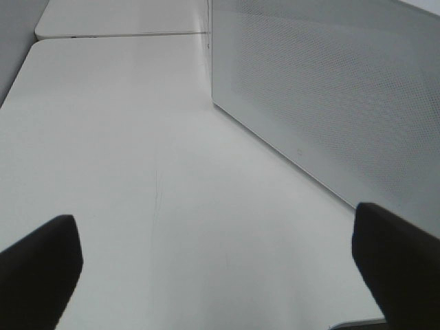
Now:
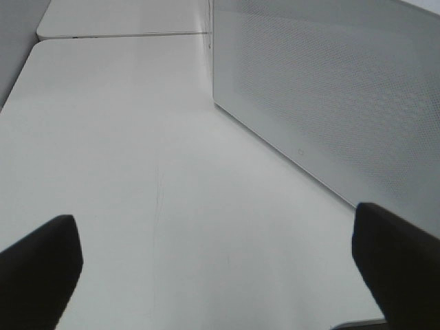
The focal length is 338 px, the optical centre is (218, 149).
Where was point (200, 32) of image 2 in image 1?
[199, 32]
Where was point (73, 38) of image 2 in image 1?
[71, 37]
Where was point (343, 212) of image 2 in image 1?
[343, 212]
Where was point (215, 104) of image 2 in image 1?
[214, 104]
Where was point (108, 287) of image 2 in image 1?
[107, 288]
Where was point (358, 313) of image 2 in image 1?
[357, 313]
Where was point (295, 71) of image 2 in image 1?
[294, 71]
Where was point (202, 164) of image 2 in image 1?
[201, 164]
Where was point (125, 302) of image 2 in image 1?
[124, 303]
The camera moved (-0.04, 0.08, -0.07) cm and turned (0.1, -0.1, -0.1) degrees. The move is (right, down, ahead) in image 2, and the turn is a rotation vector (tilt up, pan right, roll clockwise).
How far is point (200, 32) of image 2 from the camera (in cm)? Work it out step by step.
Same point in image 1: (199, 32)
Lens distortion: small
Without the rotation = (199, 32) rotated by (-0.1, 0.1, 0.1) degrees = (200, 33)
Parallax in y = 33 - 32 = 1 px, too small to triangulate
Depth by eye ≈ 70.7 cm
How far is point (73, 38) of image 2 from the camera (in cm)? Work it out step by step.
Same point in image 1: (71, 37)
Lens distortion: small
Without the rotation = (71, 37) rotated by (-0.1, 0.1, 0.1) degrees = (72, 37)
Parallax in x = 72 - 73 = -1 px, too small to triangulate
Depth by eye ≈ 69.6 cm
